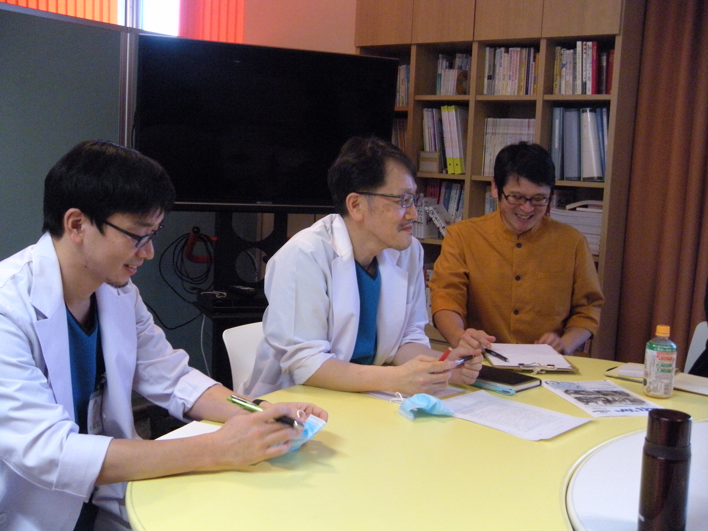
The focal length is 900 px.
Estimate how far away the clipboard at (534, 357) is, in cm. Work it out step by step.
Endpoints: (486, 357), (565, 358)
Real size ≈ 21.6 cm
Size in the image = √((565 − 486)² + (358 − 357)²) = 79 px
Distance from the camera = focal length × real size / size in the image = 900 × 21.6 / 79 = 246.1 cm
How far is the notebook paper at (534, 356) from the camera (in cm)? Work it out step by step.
Endpoints: (486, 357), (568, 362)
Real size ≈ 22.4 cm
Size in the image = √((568 − 486)² + (362 − 357)²) = 82 px
Distance from the camera = focal length × real size / size in the image = 900 × 22.4 / 82 = 245.9 cm
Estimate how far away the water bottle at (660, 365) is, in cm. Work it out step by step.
Endpoints: (663, 325), (657, 396)
Real size ≈ 17.1 cm
Size in the image = √((663 − 657)² + (396 − 325)²) = 71 px
Distance from the camera = focal length × real size / size in the image = 900 × 17.1 / 71 = 216.8 cm
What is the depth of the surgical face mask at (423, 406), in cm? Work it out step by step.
Endpoints: (399, 414), (448, 408)
Real size ≈ 10.3 cm
Size in the image = √((448 − 399)² + (414 − 408)²) = 49 px
Distance from the camera = focal length × real size / size in the image = 900 × 10.3 / 49 = 189.2 cm
